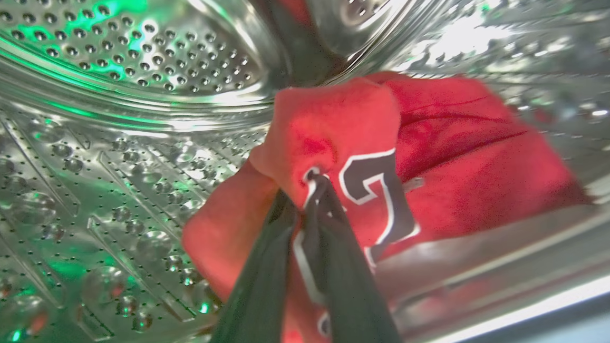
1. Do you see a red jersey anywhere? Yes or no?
yes
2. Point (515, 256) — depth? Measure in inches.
5.3 inches
